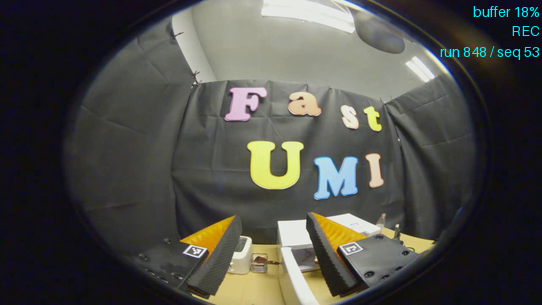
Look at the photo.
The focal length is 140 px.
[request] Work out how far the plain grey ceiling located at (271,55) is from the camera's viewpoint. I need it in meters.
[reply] about 1.67 m
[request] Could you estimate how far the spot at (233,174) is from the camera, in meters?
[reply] about 0.75 m
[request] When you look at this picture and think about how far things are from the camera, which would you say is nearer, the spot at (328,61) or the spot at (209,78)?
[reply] the spot at (328,61)
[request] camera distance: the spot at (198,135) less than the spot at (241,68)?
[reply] yes
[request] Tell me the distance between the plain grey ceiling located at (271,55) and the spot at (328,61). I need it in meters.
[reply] about 0.97 m
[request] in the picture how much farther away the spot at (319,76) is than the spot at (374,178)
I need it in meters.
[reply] about 1.18 m
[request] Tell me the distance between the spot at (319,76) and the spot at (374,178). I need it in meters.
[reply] about 2.21 m
